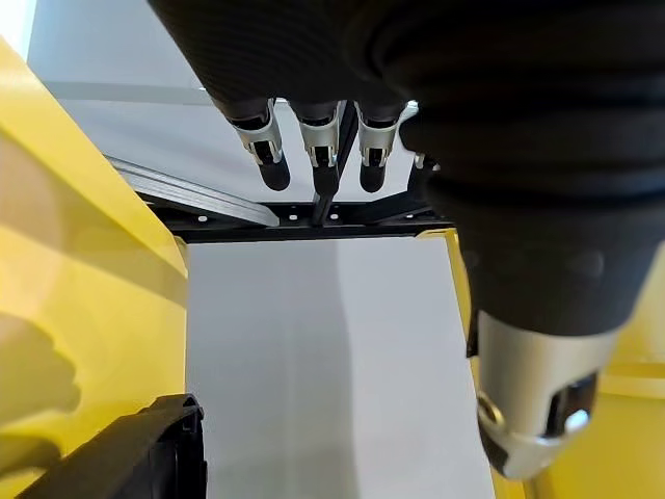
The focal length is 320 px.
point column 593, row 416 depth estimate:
31.9cm.
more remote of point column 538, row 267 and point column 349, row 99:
Point column 349, row 99.
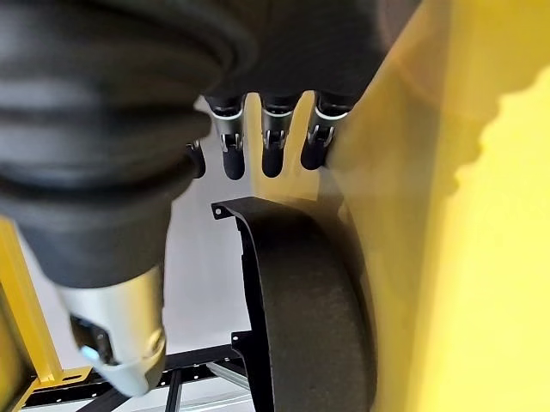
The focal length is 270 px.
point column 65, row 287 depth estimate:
6.0cm.
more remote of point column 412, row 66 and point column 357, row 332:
Point column 357, row 332.
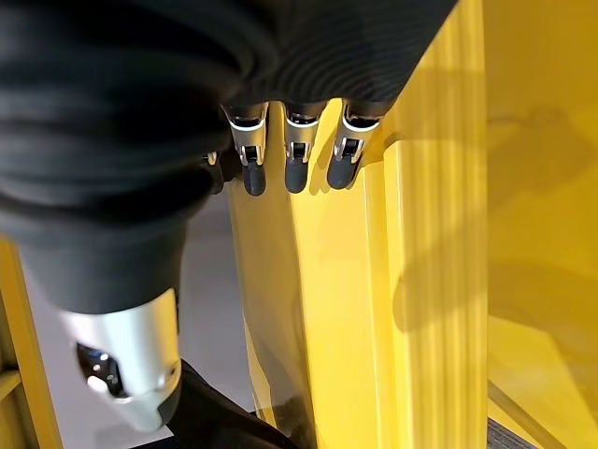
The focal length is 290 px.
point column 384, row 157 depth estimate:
12.6cm.
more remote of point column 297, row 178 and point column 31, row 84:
Point column 297, row 178.
